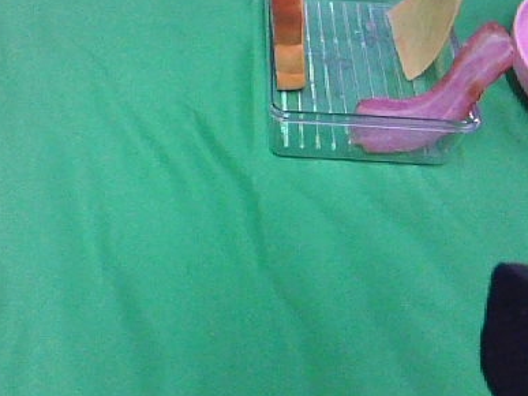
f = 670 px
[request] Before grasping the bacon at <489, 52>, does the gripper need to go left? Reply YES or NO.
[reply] NO
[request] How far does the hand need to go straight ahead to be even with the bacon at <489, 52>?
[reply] 315 mm forward.
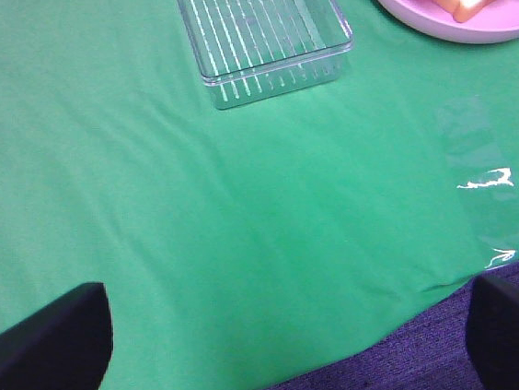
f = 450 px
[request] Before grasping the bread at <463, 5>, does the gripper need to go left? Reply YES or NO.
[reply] NO
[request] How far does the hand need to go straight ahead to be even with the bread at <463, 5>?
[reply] 370 mm forward.
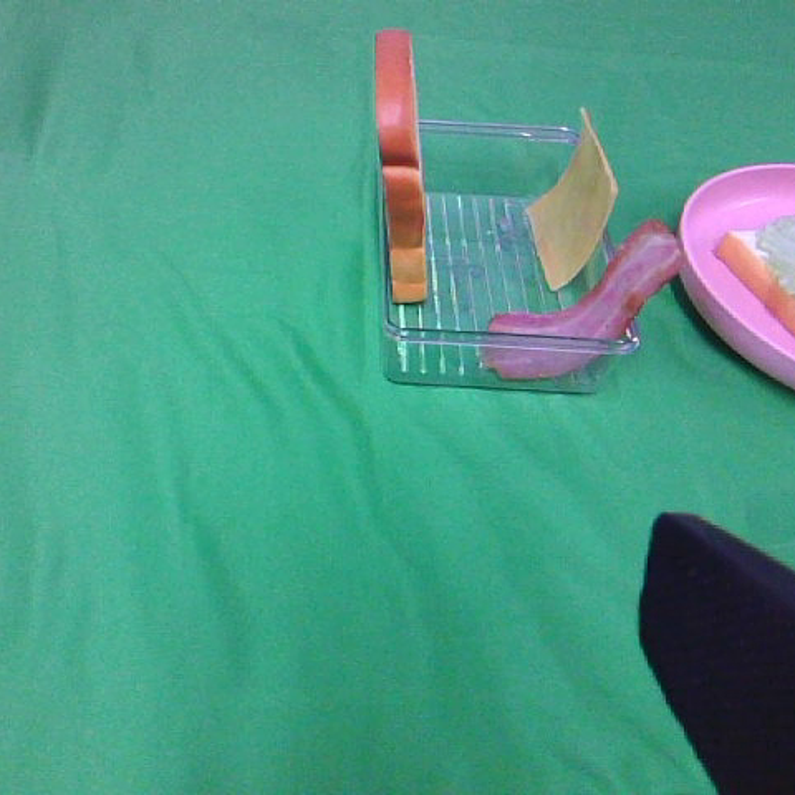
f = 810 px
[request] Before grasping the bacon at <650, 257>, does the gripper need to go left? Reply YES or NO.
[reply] NO
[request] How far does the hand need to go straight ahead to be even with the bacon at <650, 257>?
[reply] 315 mm forward.
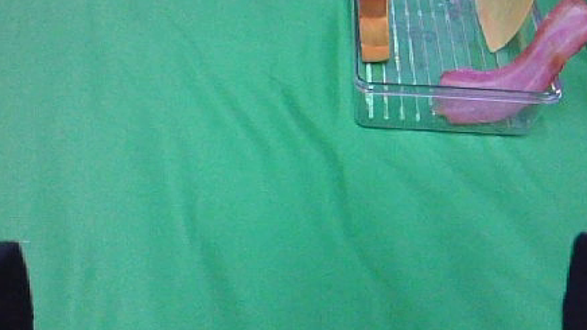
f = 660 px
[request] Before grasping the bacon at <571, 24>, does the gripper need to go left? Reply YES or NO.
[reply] NO
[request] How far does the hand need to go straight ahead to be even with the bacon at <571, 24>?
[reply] 315 mm forward.
